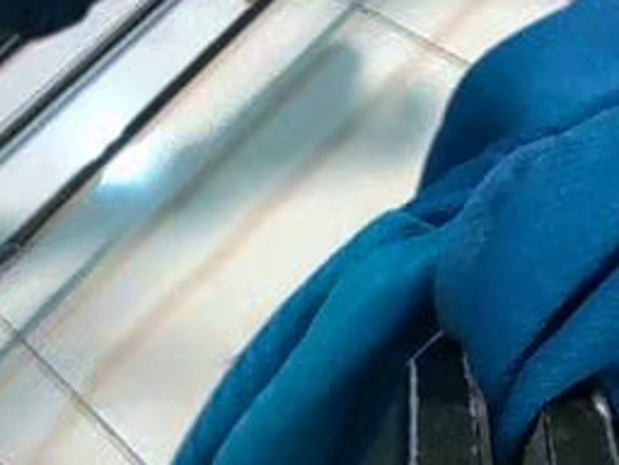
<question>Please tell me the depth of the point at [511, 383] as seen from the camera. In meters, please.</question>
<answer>0.087</answer>
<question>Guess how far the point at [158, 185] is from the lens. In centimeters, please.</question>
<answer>116.3</answer>
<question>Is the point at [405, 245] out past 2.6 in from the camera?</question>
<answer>Yes</answer>
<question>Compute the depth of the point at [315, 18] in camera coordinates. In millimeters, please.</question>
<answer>1227</answer>
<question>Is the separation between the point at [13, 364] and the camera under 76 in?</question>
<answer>Yes</answer>
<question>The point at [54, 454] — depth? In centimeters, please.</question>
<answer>103.3</answer>
